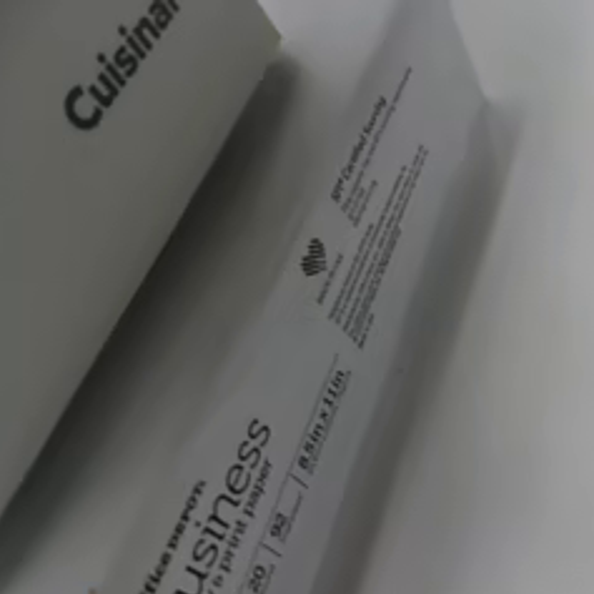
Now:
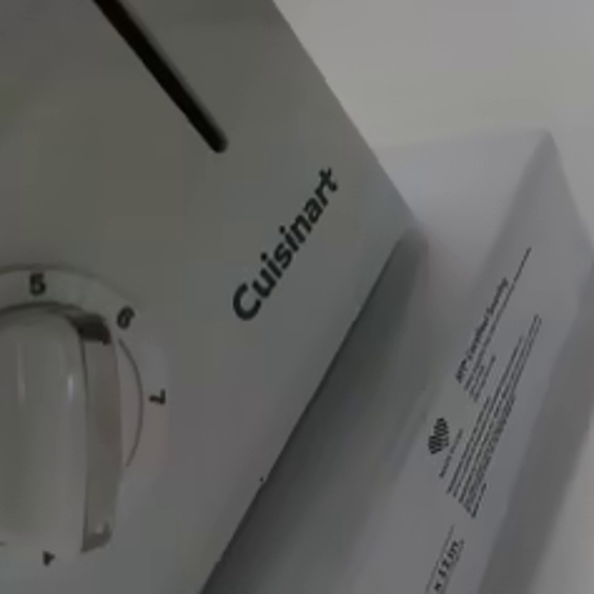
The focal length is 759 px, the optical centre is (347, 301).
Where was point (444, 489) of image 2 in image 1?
[325, 315]
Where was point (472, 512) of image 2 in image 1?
[359, 342]
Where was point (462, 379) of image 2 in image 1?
[339, 200]
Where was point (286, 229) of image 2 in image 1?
[128, 31]
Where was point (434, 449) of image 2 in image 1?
[310, 272]
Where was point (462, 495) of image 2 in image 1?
[346, 323]
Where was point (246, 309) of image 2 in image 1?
[83, 117]
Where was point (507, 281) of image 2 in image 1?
[385, 101]
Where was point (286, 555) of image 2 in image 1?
[153, 385]
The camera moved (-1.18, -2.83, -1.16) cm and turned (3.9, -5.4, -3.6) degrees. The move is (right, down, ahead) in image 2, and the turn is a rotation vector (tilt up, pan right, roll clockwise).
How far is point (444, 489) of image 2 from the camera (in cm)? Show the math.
In image 1: (325, 315)
Lens distortion: small
With the camera's turn undone = (325, 315) rotated by (-3.9, 5.4, 3.6) degrees = (394, 368)
Disparity in y = 368 - 489 = -121 px
Pixels from centre = 368 - 301 = 67 px
Depth = (focal length * move down - pixels from centre * move ahead) / disparity = (759 * (-2.83) - 67 * (-1.16)) / (-121) = (-2147.97 - (-77.72)) / (-121) = -2070.25 / (-121) = 17.1 cm
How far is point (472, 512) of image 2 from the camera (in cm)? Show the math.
In image 1: (359, 342)
Lens distortion: small
With the camera's turn undone = (359, 342) rotated by (-3.9, 5.4, 3.6) degrees = (427, 397)
Disparity in y = 397 - 512 = -115 px
Pixels from centre = 397 - 301 = 96 px
Depth = (focal length * move down - pixels from centre * move ahead) / disparity = (759 * (-2.83) - 96 * (-1.16)) / (-115) = (-2147.97 - (-111.36)) / (-115) = -2036.61 / (-115) = 17.7 cm
